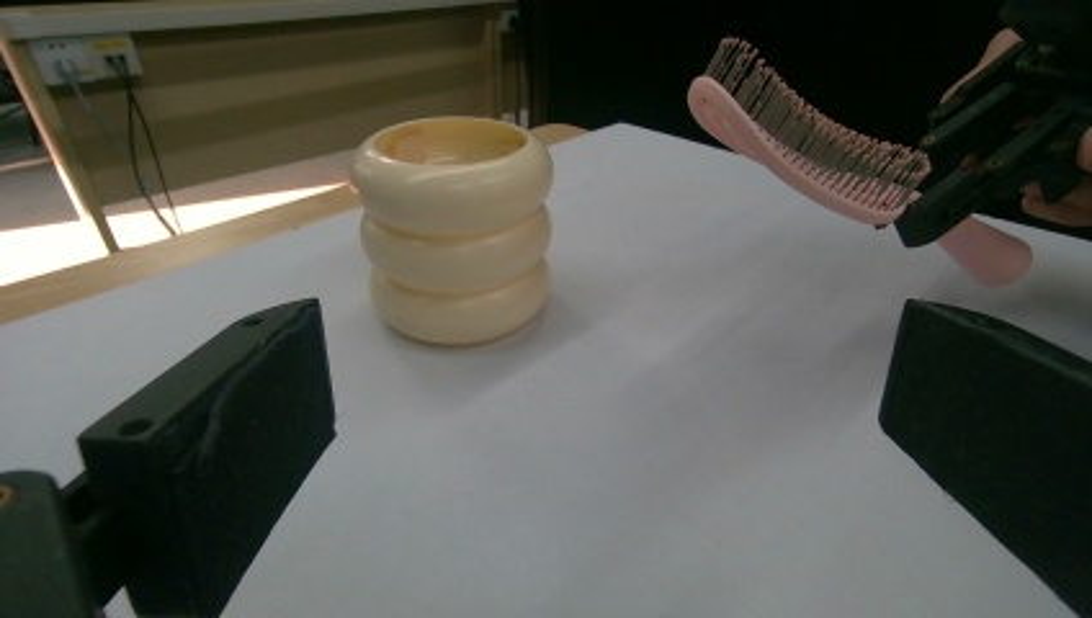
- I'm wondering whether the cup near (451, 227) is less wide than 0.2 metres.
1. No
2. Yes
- 2.
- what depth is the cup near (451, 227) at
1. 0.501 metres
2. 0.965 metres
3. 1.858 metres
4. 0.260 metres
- 4.
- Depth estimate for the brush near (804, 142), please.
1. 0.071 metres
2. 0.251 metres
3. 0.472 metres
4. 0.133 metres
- 2.
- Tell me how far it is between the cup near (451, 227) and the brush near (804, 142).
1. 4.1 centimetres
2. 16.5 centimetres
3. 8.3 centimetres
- 2.
